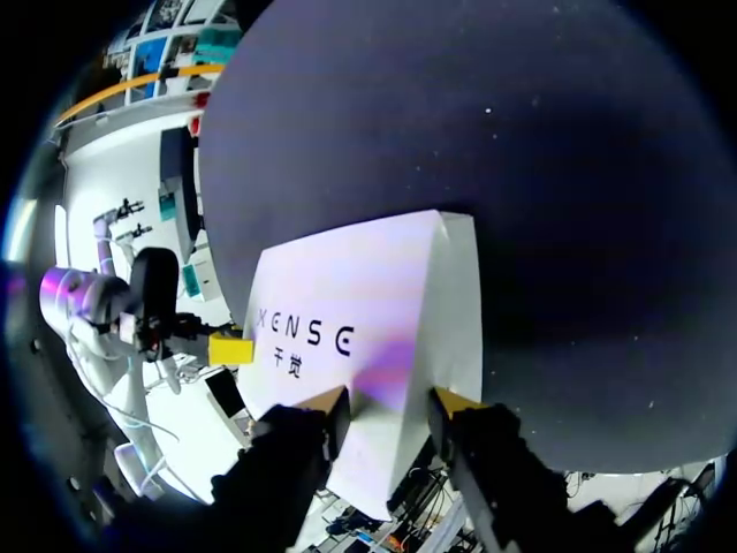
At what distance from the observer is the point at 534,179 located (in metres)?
0.098

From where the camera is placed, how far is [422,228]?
110mm

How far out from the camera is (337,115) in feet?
0.512

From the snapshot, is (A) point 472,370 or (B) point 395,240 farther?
(A) point 472,370

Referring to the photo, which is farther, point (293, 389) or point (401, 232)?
point (293, 389)

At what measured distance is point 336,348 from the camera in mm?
129

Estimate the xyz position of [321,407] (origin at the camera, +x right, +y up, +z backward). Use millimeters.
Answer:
(-26, -46, -89)

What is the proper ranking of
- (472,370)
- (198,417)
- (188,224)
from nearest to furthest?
(472,370), (188,224), (198,417)

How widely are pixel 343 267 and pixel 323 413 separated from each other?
8.1cm

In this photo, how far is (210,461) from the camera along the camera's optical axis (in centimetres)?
216.7

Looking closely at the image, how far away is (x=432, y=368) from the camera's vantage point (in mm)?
112

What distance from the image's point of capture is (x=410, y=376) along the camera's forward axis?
0.102m

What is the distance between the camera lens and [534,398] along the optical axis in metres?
0.139

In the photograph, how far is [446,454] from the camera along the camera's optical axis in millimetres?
80

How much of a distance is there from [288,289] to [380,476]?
13.9 cm

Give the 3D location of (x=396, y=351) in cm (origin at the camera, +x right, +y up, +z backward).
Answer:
(0.5, -2.6, -10.7)

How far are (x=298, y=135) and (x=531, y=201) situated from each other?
0.705 feet

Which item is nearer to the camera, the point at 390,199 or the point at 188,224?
the point at 390,199

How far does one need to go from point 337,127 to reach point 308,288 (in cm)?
13.4

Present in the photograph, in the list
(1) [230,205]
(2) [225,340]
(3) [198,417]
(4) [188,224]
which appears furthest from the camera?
(3) [198,417]

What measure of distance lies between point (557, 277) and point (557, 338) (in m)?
0.039

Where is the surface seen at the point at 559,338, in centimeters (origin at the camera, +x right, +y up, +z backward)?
(10.6, -2.6, -11.7)

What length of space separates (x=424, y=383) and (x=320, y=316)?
2.83 inches
